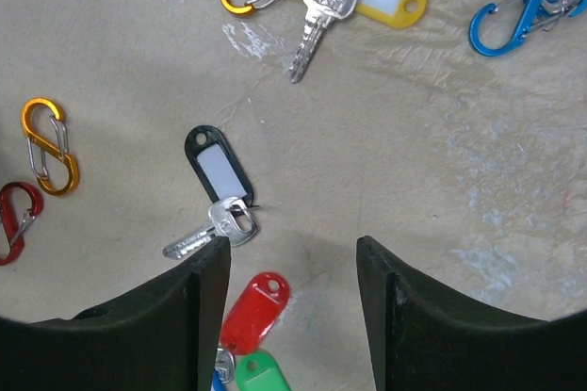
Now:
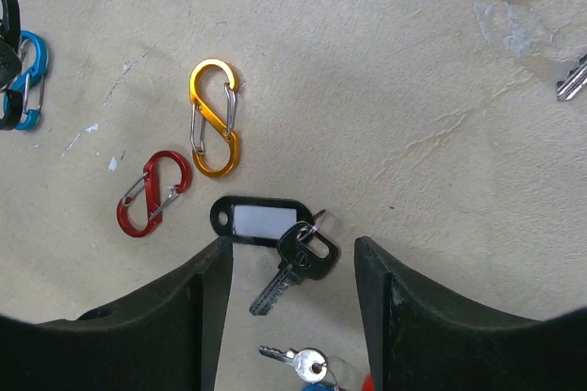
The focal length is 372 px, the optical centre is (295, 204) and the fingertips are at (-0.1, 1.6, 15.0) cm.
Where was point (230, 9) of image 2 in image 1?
[44, 57]
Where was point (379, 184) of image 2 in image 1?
[190, 170]
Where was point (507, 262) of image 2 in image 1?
[293, 206]
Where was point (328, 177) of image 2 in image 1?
[152, 174]
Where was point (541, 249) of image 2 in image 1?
[311, 190]
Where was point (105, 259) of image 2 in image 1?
out of view
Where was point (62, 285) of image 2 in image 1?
out of view
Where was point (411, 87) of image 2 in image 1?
[194, 92]
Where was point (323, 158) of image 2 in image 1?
[145, 160]
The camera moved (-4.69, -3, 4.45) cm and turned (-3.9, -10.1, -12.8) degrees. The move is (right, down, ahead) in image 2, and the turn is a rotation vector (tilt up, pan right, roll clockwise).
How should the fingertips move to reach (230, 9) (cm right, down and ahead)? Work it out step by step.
Same point in image 1: (44, 57)
Lens distortion: small
Without the rotation = (44, 57) rotated by (3.9, 10.1, 12.8) degrees = (161, -1)
Parallax in x = 161 - 230 = -69 px
Pixels from centre = 161 - 295 = -134 px
Depth = (focal length · move right - pixels from centre · move ahead) / parallax = (372 · (-4.69) - (-134) · 4.45) / (-69) = (-1744.68 - (-596.3)) / (-69) = -1148.38 / (-69) = 16.6 cm
Right of the camera ≈ -2.9 cm
Down from the camera ≈ -8.9 cm
From the fingertips = (right, down, depth) - fingertips = (-2.9, -8.9, 16.6) - (-0.1, 1.6, 15.0) = (-2.8, -10.5, 1.6) cm
Between the fingers? no
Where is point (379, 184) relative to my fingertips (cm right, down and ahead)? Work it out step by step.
Same point in image 1: (190, 170)
Lens distortion: small
Without the rotation = (190, 170) rotated by (3.9, 10.1, 12.8) degrees = (270, 131)
Parallax in x = 270 - 379 = -109 px
Pixels from centre = 270 - 295 = -25 px
Depth = (focal length · move right - pixels from centre · move ahead) / parallax = (372 · (-4.69) - (-25) · 4.45) / (-109) = (-1744.68 - (-111.25)) / (-109) = -1633.43 / (-109) = 15.0 cm
Right of the camera = (x - centre x) · depth / focal length = (379 - 295) · 15.0 / 372 = 3.4 cm
Down from the camera = (y - centre y) · depth / focal length = (184 - 204) · 15.0 / 372 = -0.8 cm
From the fingertips = (right, down, depth) - fingertips = (3.4, -0.8, 15.0) - (-0.1, 1.6, 15.0) = (3.5, -2.4, 0.0) cm
Between the fingers? no
